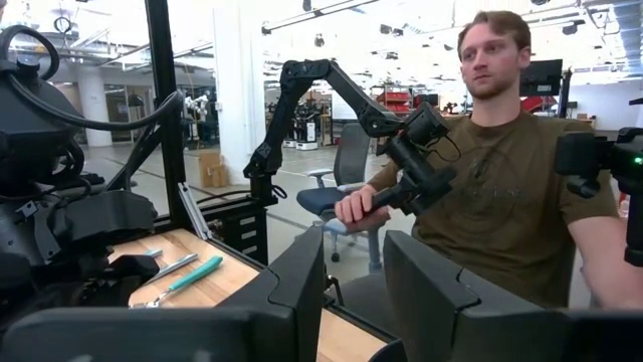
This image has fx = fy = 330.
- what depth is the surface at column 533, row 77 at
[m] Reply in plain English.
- I'd estimate 2.84 m.
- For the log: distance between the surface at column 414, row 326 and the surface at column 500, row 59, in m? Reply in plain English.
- It comes to 0.72 m.
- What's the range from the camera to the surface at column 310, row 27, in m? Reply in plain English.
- Close to 5.07 m.
